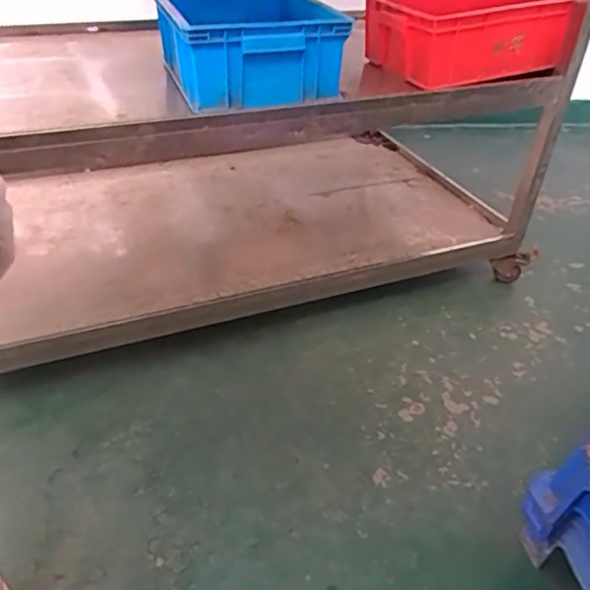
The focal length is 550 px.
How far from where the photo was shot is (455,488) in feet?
3.366

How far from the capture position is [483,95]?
49.06 inches

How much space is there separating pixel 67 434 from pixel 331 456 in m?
0.525

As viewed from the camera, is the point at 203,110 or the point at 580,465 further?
the point at 203,110

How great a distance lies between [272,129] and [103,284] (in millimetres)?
593

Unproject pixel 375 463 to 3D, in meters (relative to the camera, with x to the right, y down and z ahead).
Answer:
(0.156, 0.326, 1.063)

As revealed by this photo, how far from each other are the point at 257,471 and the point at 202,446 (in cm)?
12.3

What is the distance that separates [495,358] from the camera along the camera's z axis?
1315 millimetres

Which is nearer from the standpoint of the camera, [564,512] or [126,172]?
[564,512]

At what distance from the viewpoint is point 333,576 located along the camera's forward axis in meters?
0.883

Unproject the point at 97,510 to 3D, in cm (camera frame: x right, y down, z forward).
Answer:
(-34.2, 37.3, 95.9)

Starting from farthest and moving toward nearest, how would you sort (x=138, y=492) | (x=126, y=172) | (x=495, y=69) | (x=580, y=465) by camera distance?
1. (x=126, y=172)
2. (x=495, y=69)
3. (x=138, y=492)
4. (x=580, y=465)

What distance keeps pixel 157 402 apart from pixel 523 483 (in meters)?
0.734

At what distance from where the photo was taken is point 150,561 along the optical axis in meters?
0.898

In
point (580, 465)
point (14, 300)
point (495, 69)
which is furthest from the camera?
point (14, 300)

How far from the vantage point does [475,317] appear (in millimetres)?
1426

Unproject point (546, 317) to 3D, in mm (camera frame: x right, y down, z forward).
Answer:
(664, 60, 1445)

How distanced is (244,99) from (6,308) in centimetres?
72.3

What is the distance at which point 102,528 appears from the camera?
934mm

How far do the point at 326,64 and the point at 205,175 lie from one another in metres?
0.804

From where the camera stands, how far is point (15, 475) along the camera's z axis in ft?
3.421

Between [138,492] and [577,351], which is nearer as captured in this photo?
[138,492]

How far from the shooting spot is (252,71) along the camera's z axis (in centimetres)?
102.3
